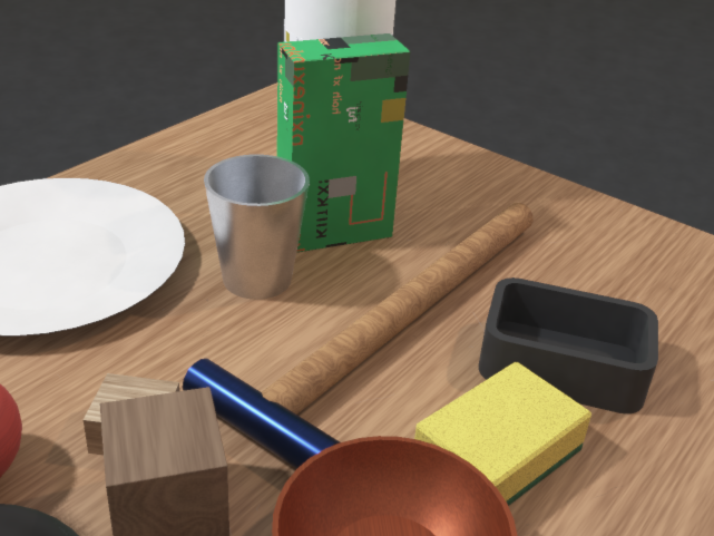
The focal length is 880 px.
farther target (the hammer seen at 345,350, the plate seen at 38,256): The plate
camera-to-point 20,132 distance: 249.1 centimetres
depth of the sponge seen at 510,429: 52.0 centimetres
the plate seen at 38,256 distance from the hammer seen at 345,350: 26.7 centimetres
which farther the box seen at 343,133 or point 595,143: Point 595,143
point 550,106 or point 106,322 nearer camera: Point 106,322
